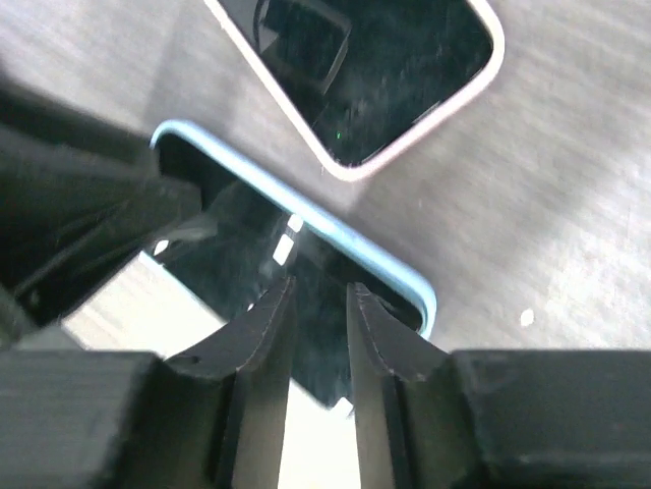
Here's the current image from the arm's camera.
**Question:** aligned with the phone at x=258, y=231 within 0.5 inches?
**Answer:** No

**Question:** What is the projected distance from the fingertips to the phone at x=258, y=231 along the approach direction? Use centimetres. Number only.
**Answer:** 4.0

